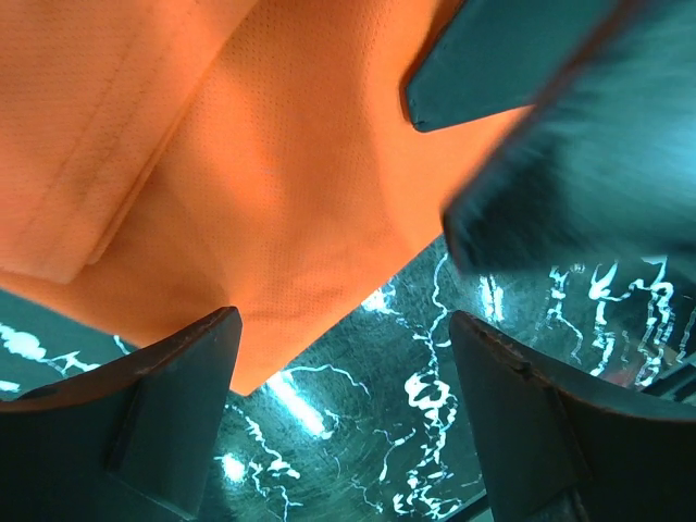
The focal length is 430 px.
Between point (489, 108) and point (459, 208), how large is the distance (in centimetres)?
7.6

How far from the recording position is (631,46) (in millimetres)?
37

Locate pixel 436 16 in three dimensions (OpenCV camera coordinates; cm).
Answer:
(2.2, -6.4, 10.8)

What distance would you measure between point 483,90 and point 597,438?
85mm

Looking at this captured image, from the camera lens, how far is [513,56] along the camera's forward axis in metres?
0.105

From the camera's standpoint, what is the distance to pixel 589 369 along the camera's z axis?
1.044 ft

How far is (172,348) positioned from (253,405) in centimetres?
10.7

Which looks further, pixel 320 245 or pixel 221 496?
pixel 221 496

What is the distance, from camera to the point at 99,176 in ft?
0.347

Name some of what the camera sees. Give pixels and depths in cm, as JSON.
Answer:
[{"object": "orange cloth", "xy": [250, 185], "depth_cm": 12.8}]

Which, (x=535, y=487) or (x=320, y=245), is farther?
(x=320, y=245)

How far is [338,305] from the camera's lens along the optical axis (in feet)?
0.543

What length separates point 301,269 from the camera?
0.493ft

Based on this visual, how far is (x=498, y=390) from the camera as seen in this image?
0.105 meters

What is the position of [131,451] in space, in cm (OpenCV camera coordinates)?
(-4.0, 3.4, 7.7)

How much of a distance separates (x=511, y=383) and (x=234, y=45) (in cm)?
10.6

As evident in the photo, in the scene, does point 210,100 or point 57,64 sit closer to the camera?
point 57,64

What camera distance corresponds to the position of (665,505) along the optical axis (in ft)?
0.180
